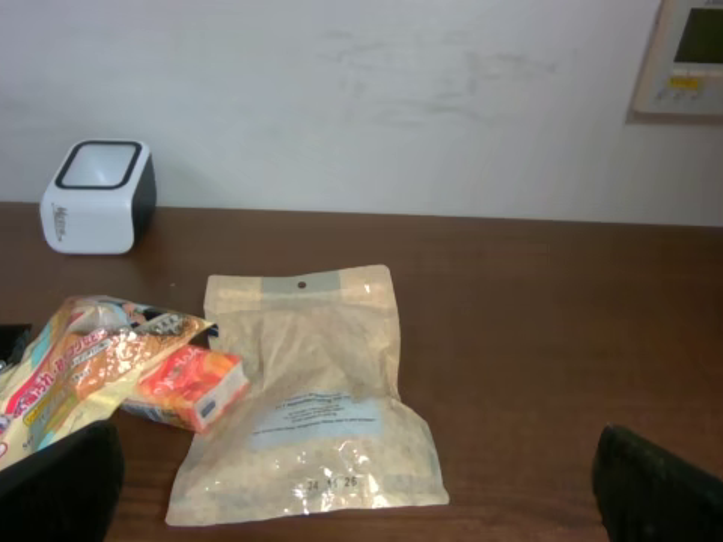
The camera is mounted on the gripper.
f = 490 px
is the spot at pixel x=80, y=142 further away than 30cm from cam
Yes
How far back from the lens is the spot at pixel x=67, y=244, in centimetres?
49.5cm
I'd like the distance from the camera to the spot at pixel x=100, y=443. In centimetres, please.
8.6cm
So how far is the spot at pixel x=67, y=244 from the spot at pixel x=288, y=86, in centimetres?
29.4cm
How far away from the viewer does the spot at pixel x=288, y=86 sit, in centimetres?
56.2cm
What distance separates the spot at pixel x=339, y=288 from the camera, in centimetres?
41.5cm
